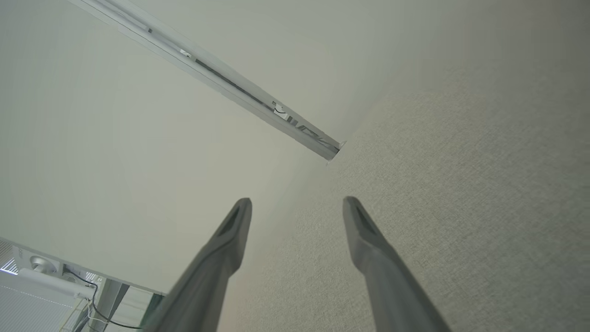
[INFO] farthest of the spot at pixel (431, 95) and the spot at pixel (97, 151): The spot at pixel (97, 151).
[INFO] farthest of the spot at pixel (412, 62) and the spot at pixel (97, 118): The spot at pixel (97, 118).
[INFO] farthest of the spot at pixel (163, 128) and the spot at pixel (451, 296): The spot at pixel (163, 128).
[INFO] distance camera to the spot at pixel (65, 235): 88.6 cm.
